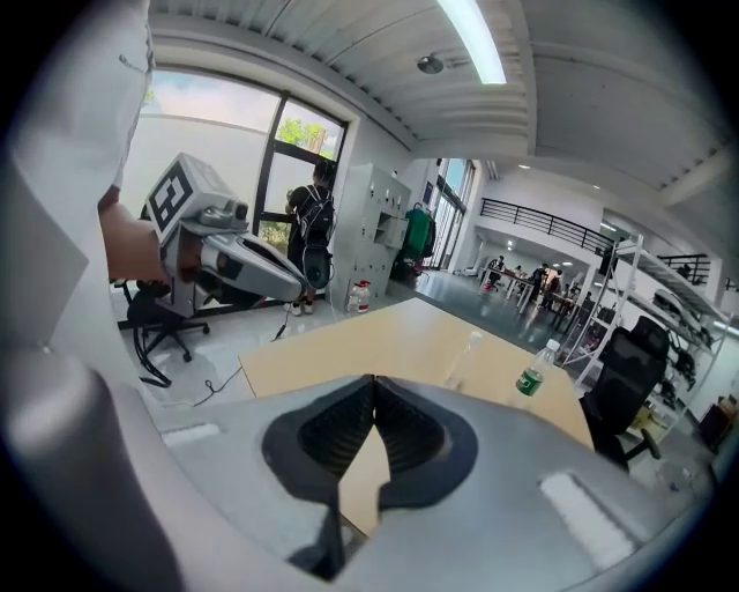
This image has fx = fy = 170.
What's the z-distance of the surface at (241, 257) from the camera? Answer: Estimated at 133mm.
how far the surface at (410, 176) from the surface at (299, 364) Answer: Somewhere around 3335mm.
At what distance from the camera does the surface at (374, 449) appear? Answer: About 272mm from the camera.
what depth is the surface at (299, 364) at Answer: Depth: 428mm.
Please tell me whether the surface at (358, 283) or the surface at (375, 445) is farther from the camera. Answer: The surface at (358, 283), by depth.
